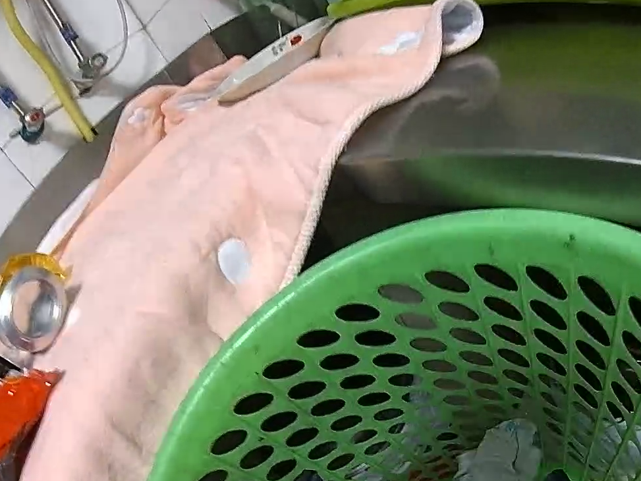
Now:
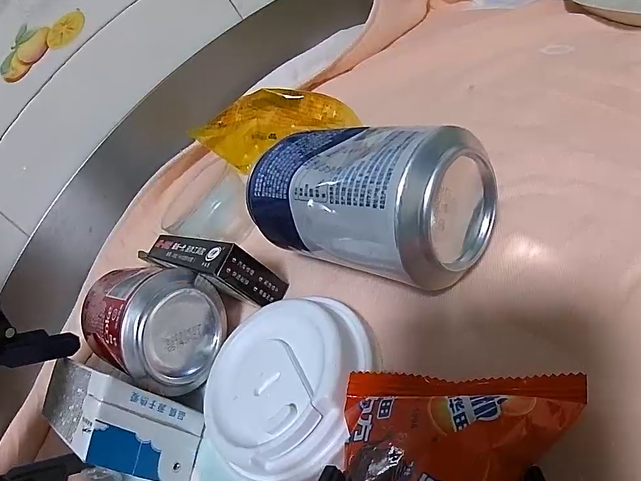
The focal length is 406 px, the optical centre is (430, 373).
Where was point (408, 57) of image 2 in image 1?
[118, 193]
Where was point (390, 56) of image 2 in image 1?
[113, 195]
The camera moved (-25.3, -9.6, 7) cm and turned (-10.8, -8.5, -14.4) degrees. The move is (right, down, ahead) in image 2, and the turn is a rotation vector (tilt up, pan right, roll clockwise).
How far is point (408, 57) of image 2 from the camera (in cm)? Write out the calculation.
Same point in image 1: (118, 193)
Lens distortion: too large to triangulate
Estimated depth ≈ 29.6 cm
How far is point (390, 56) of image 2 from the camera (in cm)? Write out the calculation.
Same point in image 1: (113, 195)
Lens distortion: too large to triangulate
Estimated depth ≈ 30.9 cm
